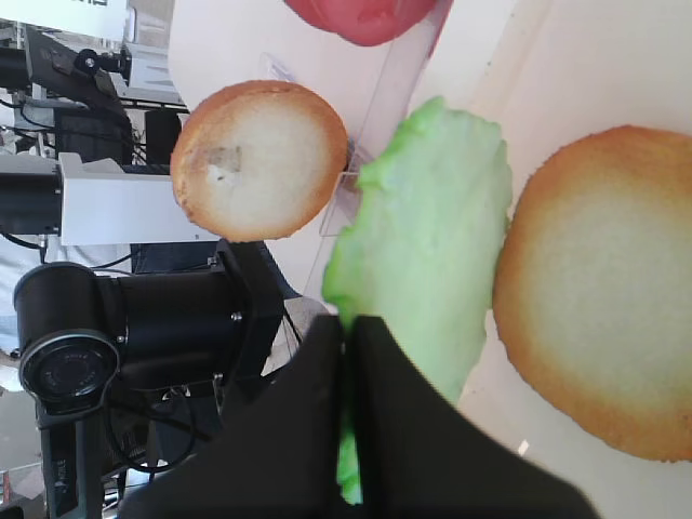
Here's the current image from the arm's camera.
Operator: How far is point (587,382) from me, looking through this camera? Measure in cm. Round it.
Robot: Approximately 17 cm
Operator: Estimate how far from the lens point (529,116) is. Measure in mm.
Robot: Approximately 209 mm
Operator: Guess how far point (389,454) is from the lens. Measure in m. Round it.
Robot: Approximately 0.07 m
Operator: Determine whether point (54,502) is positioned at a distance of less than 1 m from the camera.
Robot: Yes
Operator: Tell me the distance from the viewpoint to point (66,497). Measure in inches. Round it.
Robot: Approximately 18 in
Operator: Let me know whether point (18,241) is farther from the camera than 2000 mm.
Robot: No
